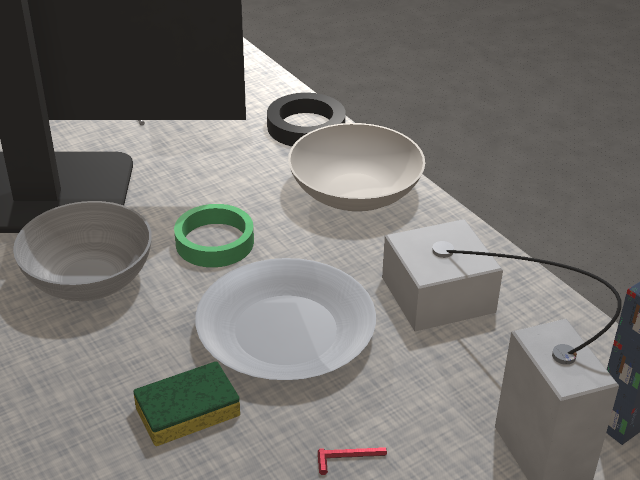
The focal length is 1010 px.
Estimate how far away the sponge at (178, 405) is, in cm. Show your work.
True size ≈ 9.3 cm
Edges: (141, 419), (231, 386)
Apparent size = sqrt((231 - 141)^2 + (419 - 386)^2) = 96 px
Depth = focal length * true size / apparent size = 1010 * 9.3 / 96 = 97.8 cm
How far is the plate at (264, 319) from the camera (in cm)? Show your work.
True size ≈ 19.2 cm
Edges: (195, 319), (375, 319)
Apparent size = 375 - 195 = 180 px
Depth = focal length * true size / apparent size = 1010 * 19.2 / 180 = 107.7 cm
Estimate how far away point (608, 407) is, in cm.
88.2
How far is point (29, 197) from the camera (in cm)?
127.1
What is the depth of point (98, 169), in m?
1.331
